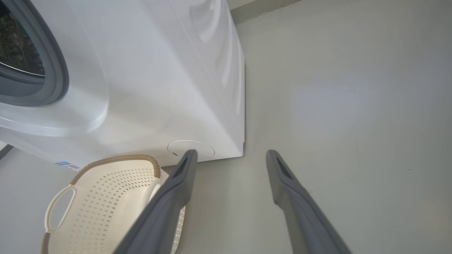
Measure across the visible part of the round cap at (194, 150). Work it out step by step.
Actual size ≈ 10.9 cm
Opposite edges: (167, 148), (215, 152)
Size in pixels = √((215 − 167)² + (152 − 148)²) = 48 px
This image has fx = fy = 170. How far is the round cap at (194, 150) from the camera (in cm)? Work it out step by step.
Depth = focal length × actual size / size in pixels = 170 × 10.9 / 48 = 38.6 cm
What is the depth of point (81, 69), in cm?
24.0
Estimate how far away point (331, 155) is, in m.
0.354
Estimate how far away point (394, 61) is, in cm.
40.6
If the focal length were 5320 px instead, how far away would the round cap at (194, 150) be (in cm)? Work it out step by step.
Depth = focal length × actual size / size in pixels = 5320 × 10.9 / 48 = 1208.1 cm
